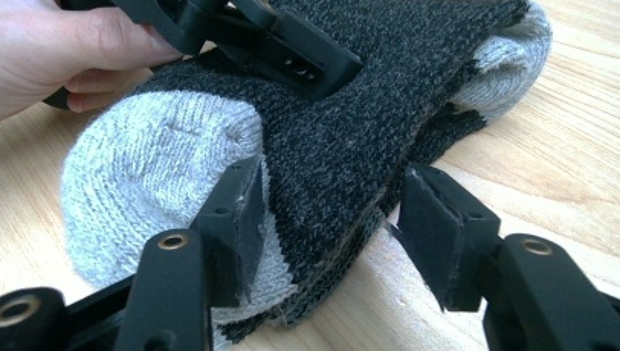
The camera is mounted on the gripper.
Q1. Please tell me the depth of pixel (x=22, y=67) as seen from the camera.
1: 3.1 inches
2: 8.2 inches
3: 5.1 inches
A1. 3

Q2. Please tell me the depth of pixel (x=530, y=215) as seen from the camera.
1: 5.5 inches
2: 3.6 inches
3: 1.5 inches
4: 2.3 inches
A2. 1

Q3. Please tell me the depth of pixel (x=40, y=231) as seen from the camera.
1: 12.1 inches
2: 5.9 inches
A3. 2

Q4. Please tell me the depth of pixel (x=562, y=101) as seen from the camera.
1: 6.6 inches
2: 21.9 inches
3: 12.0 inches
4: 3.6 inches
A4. 1

